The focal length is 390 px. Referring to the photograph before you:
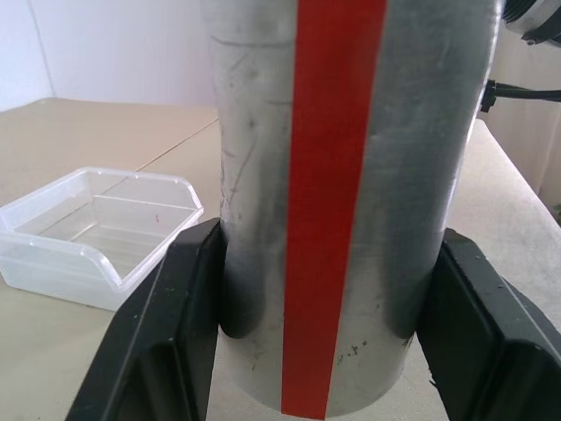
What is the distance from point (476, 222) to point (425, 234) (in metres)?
0.29

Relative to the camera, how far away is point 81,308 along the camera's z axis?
0.23 metres

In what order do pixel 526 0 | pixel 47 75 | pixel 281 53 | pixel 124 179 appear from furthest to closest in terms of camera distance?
pixel 47 75, pixel 124 179, pixel 526 0, pixel 281 53

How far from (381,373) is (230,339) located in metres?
0.03

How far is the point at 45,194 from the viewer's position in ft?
0.86

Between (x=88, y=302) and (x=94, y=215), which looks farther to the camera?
(x=94, y=215)

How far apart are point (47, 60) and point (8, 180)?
47.2 cm

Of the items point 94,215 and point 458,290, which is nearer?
point 458,290

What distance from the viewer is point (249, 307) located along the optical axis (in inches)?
3.05

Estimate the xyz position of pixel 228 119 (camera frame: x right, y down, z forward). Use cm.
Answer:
(-0.9, -1.5, 6.5)

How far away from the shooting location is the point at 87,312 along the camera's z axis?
22.2 cm

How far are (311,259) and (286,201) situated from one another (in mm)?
11

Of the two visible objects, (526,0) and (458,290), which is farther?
(526,0)

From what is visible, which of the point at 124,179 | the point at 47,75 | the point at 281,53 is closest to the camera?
the point at 281,53

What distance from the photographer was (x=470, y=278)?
6.8 centimetres

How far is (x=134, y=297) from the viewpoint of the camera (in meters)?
0.07

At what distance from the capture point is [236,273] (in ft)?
0.25

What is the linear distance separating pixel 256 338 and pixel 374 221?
0.04 metres

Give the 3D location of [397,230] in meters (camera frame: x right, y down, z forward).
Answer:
(0.020, 0.003, 0.065)

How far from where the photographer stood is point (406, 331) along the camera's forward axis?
8.3cm

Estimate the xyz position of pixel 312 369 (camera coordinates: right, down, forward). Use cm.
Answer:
(0.7, 3.3, 8.1)

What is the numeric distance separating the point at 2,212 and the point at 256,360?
22.7 centimetres

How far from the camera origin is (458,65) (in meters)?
0.06
